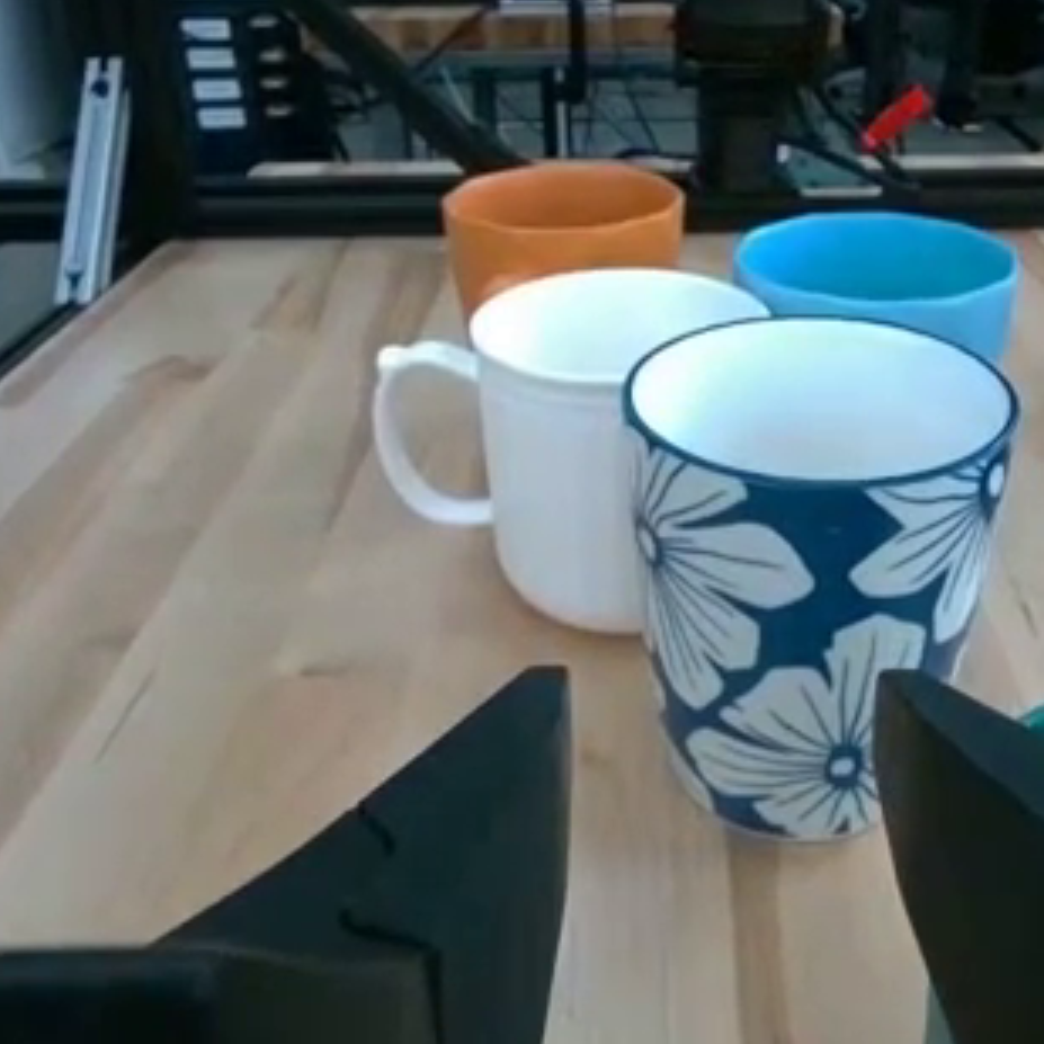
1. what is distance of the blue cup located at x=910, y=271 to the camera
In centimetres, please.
38.0 centimetres from the camera.
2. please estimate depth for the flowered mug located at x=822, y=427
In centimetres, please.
Roughly 26.8 centimetres.
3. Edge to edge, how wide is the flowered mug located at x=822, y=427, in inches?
Probably around 2.7 inches.
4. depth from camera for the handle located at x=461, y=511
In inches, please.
I'd estimate 14.3 inches.
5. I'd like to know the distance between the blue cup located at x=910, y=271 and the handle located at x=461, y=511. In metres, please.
That's roughly 0.174 metres.
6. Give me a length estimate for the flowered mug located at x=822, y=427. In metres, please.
It measures roughly 0.124 metres.
